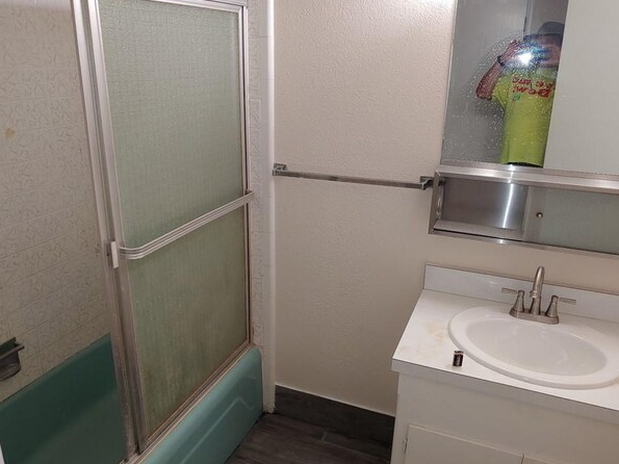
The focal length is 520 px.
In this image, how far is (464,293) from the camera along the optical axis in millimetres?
1759

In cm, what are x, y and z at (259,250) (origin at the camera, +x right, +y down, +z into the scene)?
(-20, 7, 203)

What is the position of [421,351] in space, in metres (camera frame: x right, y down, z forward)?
(0.31, 0.33, 1.44)

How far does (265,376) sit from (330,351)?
330 mm

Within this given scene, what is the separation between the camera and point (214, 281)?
6.00ft

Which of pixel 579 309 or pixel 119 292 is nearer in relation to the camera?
pixel 119 292

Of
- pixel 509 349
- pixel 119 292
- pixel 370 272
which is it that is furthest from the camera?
pixel 370 272

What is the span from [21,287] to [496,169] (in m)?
1.61

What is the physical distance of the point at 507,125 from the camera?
61.8 inches

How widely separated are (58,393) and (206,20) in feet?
4.74

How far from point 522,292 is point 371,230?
536 mm

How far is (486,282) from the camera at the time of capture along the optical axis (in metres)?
1.72

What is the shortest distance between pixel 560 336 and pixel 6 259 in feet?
5.76

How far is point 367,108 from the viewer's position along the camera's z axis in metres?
1.72

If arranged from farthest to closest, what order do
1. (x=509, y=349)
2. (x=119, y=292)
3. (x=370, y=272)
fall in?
1. (x=370, y=272)
2. (x=509, y=349)
3. (x=119, y=292)

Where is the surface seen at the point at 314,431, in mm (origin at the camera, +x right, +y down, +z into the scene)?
(22, 834, 2162)

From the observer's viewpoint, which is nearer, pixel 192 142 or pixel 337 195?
pixel 192 142

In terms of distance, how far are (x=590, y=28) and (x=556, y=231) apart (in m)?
0.58

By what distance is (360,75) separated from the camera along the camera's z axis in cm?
170

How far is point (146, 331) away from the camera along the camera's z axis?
4.85ft

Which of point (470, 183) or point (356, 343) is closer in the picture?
point (470, 183)

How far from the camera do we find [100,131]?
3.86ft

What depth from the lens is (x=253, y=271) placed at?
205cm
